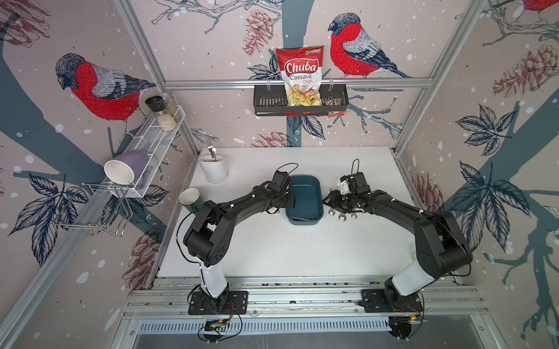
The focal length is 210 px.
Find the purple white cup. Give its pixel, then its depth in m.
(126, 168), 0.617 m
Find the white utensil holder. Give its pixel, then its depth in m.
(217, 171), 1.033 m
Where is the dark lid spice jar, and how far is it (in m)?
(156, 103), 0.794 m
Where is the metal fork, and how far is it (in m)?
(209, 145), 1.078 m
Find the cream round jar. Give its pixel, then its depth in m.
(166, 122), 0.848 m
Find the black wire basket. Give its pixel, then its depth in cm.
(268, 100), 96.0 cm
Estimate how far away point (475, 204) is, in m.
0.771
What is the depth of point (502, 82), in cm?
66.0
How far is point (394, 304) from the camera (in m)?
0.678
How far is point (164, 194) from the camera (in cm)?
98.8
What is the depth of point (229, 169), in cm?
115.2
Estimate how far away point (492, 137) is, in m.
0.697
